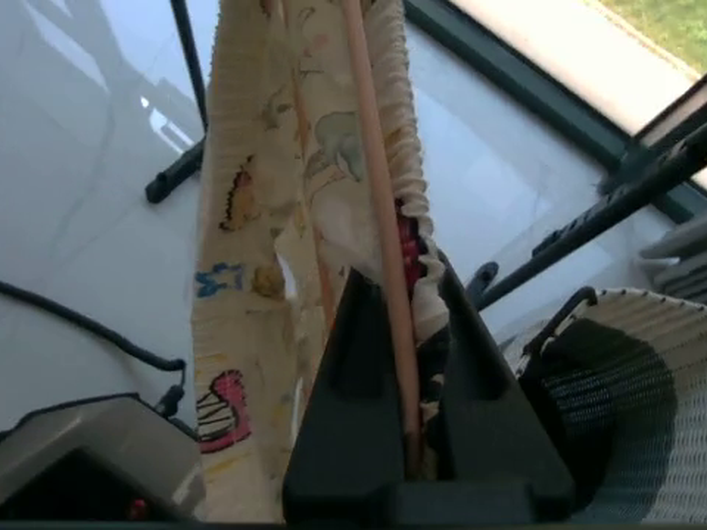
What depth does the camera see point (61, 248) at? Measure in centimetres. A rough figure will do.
109 centimetres
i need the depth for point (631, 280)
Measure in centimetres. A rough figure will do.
112 centimetres
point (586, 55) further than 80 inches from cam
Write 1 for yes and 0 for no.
0
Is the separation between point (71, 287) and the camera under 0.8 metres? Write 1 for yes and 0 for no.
0
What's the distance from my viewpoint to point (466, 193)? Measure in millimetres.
1141 millimetres
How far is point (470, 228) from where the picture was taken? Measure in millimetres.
1120 millimetres
